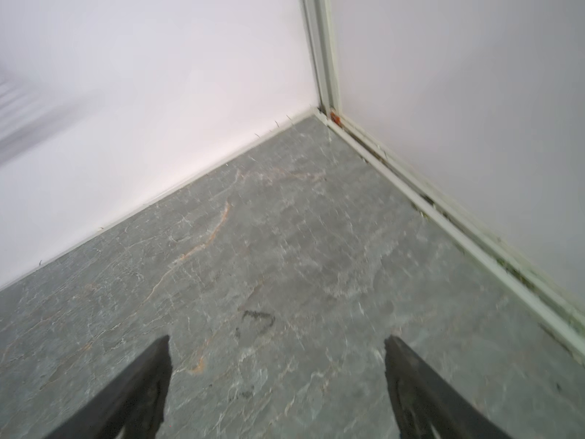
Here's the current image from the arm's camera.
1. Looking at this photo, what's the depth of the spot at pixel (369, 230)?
31.4 centimeters
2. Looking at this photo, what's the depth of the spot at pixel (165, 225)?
41.6 centimeters
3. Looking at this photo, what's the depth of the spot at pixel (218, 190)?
42.9 centimeters
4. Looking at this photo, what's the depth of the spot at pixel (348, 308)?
27.1 centimeters
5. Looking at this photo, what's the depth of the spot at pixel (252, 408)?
24.3 centimeters
